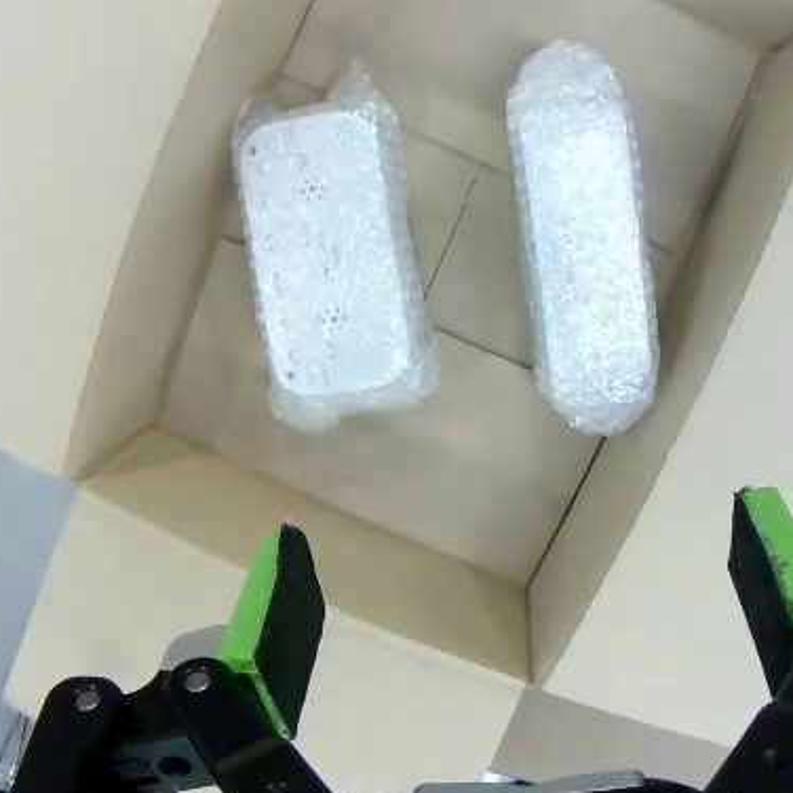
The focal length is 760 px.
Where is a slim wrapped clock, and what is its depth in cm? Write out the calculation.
Position in the image: (581, 266)
Edge pixels: (561, 40), (607, 434)
Apparent size = sqrt((607 - 561)**2 + (434 - 40)**2) = 397 px
Physical size ~ 18.3 cm
Depth = focal length * physical size / apparent size = 760 * 18.3 / 397 = 35.0 cm
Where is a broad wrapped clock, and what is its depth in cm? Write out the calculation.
Position in the image: (332, 266)
Edge pixels: (310, 105), (359, 411)
Apparent size = sqrt((359 - 310)**2 + (411 - 105)**2) = 310 px
Physical size ~ 15.3 cm
Depth = focal length * physical size / apparent size = 760 * 15.3 / 310 = 37.5 cm
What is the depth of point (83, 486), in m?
0.347
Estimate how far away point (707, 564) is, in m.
0.322
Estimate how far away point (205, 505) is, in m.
0.381
